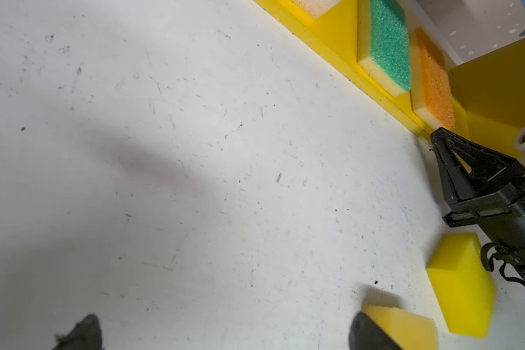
Printing this photo line by line beginning at the top, would the yellow sponge located at (462, 282) start printing earlier than the orange-topped sponge located at (430, 95)?
No

With the gripper at the image centre, which of its sides is more likely to bump the orange-topped sponge located at (430, 95), left or right?
Right

Suppose the green sponge located at (382, 20) leans over sideways onto the yellow sponge located at (462, 282). Which side of the green sponge located at (382, 20) should be propped, left or right, camera's view?
Right

To centre the green sponge located at (382, 20) in the frame, would a right or left pan of the camera help?
Right

